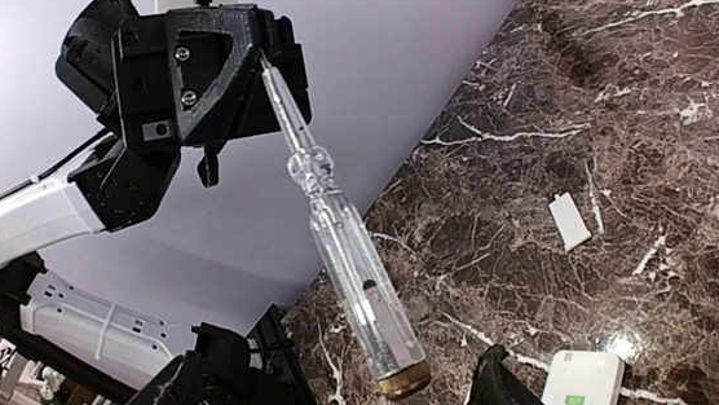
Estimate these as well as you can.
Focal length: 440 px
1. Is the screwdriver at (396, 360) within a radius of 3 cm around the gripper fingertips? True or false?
True.
